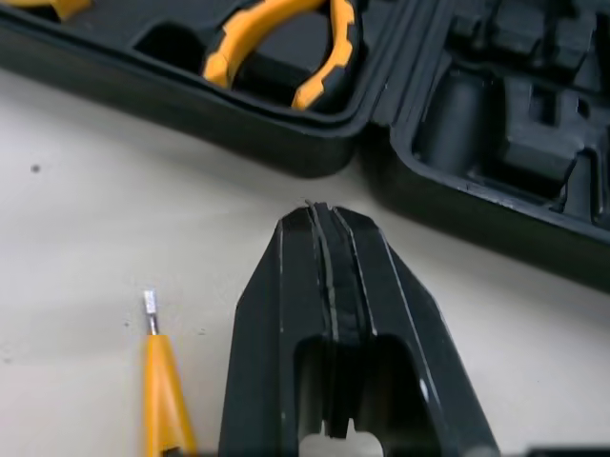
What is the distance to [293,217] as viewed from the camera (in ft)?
0.263

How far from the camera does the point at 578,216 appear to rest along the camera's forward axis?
0.131 metres

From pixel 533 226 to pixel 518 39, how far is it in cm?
9.1

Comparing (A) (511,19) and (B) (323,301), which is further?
(A) (511,19)

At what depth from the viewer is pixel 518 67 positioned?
161 mm

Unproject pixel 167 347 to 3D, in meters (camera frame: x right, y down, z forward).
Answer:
(-0.042, 0.037, 0.115)

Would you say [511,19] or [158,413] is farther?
[511,19]

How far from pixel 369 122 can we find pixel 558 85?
0.314 feet

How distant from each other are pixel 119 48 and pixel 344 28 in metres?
0.079

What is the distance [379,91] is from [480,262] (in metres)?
0.069

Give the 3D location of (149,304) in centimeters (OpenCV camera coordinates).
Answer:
(-5.3, 2.6, 12.7)

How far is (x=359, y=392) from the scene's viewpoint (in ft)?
0.201

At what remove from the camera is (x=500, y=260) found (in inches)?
5.18

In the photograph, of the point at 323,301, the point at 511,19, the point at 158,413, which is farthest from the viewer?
the point at 511,19

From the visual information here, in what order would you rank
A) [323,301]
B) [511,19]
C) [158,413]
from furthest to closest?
[511,19] > [158,413] > [323,301]

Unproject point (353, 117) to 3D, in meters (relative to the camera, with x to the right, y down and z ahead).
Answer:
(0.016, -0.036, 0.123)

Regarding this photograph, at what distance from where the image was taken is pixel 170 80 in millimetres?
120

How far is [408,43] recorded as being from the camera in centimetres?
14.6

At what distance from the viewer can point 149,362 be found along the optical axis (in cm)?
11.2

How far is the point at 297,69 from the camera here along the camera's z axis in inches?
5.29

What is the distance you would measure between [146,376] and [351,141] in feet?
0.318

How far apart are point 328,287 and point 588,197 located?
12.6 centimetres

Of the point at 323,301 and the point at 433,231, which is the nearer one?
the point at 323,301
